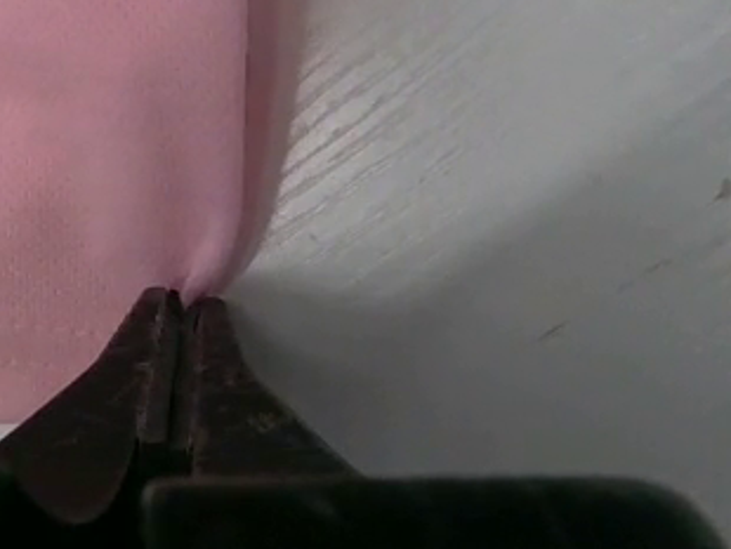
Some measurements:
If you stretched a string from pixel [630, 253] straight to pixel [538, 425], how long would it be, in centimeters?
approx 2.7 cm
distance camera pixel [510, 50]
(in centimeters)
It's 12.9 cm away.
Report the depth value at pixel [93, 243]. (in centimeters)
It's roughly 14.1 cm from the lens.
